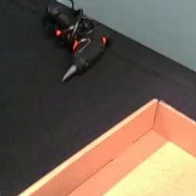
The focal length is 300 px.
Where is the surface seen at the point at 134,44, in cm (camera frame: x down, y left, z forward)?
(-8.1, -5.6, 47.9)

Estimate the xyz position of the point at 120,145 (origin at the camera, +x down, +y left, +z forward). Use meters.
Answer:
(0.047, -0.022, 0.297)

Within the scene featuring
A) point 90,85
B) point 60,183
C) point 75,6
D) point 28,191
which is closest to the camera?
point 28,191

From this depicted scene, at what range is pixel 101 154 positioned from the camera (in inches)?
10.93

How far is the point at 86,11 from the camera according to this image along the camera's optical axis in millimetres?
994

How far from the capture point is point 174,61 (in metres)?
0.446

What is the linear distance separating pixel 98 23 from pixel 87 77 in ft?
0.516

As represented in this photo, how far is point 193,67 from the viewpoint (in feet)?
2.517

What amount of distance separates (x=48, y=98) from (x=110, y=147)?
0.122 m

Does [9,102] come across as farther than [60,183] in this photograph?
Yes

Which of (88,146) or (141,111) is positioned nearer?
(88,146)

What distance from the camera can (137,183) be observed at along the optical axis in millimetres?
277

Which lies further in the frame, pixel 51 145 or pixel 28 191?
pixel 51 145

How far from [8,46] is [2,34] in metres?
0.041

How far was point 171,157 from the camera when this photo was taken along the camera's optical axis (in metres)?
0.305

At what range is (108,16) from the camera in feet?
3.036

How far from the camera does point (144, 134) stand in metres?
0.326

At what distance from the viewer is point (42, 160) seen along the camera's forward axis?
29.5cm

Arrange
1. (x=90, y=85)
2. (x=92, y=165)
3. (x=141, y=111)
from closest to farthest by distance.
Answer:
1. (x=92, y=165)
2. (x=141, y=111)
3. (x=90, y=85)

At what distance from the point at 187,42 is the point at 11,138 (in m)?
0.565

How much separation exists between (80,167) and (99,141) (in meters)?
0.028

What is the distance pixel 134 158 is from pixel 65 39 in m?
0.218

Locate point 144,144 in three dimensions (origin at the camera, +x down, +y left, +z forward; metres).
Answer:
(0.049, -0.049, 0.317)
